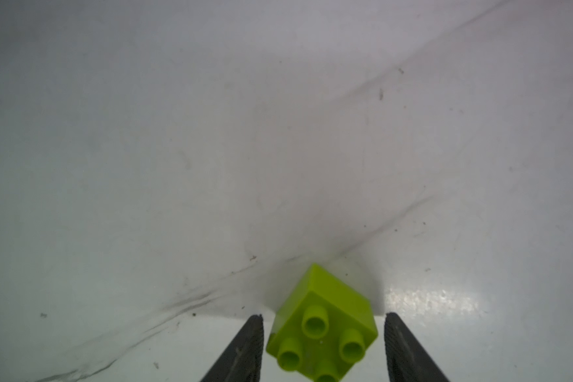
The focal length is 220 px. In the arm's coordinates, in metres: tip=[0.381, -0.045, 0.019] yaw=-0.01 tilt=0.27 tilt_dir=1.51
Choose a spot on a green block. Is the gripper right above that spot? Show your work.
Green block: at (324, 331)
Where the gripper would land: (319, 322)
Offset right in the picture ~ 0.001 m
Offset up in the picture ~ 0.017 m (as if seen from straight overhead; perspective puts the point's pixel below the landing spot)
Picture right, in the arm's axes = (cos(yaw), sin(yaw)) = (cos(-0.01), sin(-0.01)) = (1.000, -0.010)
Picture up, in the arm's axes = (-sin(yaw), cos(yaw)) = (0.010, 1.000)
Move = offset right * picture right + offset up * picture up = 0.001 * (1.000, -0.010) + 0.017 * (0.010, 1.000) = (0.001, 0.017) m
Target = tip + move = (0.381, -0.045) + (0.001, 0.017) = (0.382, -0.028) m
Length of the move = sqrt(0.001**2 + 0.017**2) = 0.017 m
Lined up (within 0.02 m)? 0.017 < 0.02, so yes
